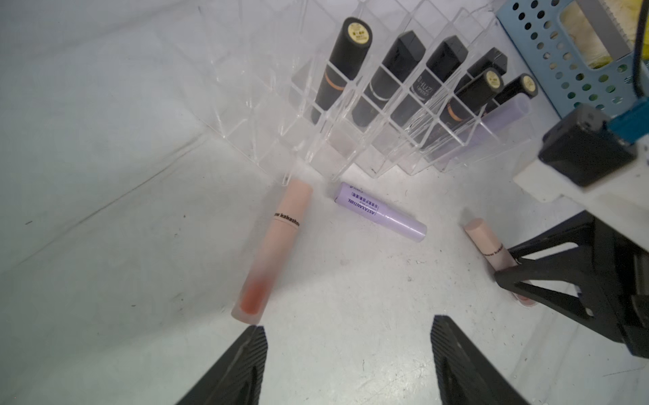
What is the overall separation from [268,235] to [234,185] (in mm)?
43

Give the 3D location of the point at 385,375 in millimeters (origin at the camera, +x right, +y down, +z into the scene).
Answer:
(37, 120, 170)

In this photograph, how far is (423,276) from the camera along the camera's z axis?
197 millimetres

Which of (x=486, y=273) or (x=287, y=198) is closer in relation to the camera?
(x=287, y=198)

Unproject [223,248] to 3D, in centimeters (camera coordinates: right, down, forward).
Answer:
(-7.5, 2.8, 15.1)

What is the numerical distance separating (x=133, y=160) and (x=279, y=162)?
3.55 inches

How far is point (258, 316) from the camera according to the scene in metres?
0.14

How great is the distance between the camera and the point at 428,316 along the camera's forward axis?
191 millimetres

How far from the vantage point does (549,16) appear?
0.27m

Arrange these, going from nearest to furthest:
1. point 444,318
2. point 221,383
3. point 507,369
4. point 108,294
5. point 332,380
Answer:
point 221,383 < point 444,318 < point 108,294 < point 332,380 < point 507,369

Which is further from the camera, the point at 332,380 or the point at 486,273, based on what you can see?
the point at 486,273

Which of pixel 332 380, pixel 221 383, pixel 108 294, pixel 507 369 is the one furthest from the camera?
pixel 507 369

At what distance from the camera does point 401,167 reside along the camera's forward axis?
0.21 metres

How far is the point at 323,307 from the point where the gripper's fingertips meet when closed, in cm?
7.3

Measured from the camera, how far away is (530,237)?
0.25 metres

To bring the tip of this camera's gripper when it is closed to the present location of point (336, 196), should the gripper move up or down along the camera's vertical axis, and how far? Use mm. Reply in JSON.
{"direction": "up", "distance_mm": 56}

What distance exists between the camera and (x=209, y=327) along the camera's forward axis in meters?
0.14

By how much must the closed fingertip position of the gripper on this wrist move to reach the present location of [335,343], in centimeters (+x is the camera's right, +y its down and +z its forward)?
(0.0, 4.3, 6.7)

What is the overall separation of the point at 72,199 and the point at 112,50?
0.10 meters

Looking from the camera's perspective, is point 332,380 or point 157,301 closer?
point 157,301

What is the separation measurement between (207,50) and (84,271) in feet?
0.52

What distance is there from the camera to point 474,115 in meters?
0.16

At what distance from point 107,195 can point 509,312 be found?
1.089 ft

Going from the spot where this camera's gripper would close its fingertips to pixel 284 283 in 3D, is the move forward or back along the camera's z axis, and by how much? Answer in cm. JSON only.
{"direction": "forward", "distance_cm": 6.4}

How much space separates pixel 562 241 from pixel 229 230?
0.861ft

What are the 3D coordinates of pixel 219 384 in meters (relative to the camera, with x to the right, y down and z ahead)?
(-0.032, 0.047, 0.063)

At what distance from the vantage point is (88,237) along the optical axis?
0.13m
